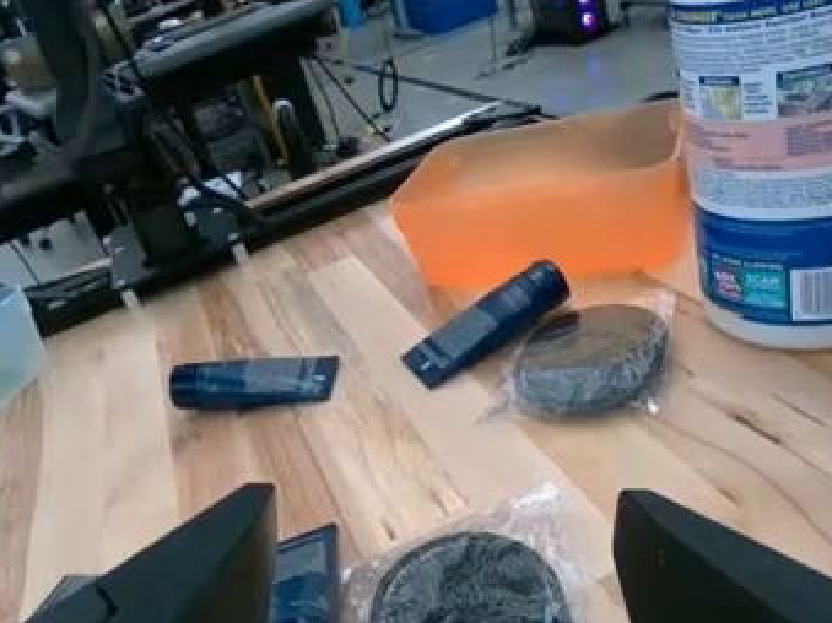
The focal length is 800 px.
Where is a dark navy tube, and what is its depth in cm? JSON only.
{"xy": [504, 315], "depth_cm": 46.1}
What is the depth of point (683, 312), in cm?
44.0
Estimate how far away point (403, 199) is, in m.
0.541
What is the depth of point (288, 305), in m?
0.621
